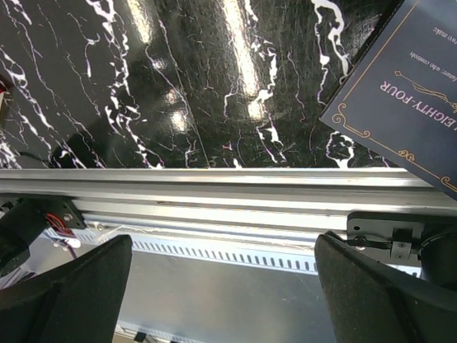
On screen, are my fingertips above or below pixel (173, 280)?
In the image, the fingertips are above pixel (173, 280).
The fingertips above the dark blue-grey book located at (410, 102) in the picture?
No.
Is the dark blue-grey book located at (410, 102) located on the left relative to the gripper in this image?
No.
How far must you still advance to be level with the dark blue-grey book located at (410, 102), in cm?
11.4 centimeters from the fingertips.
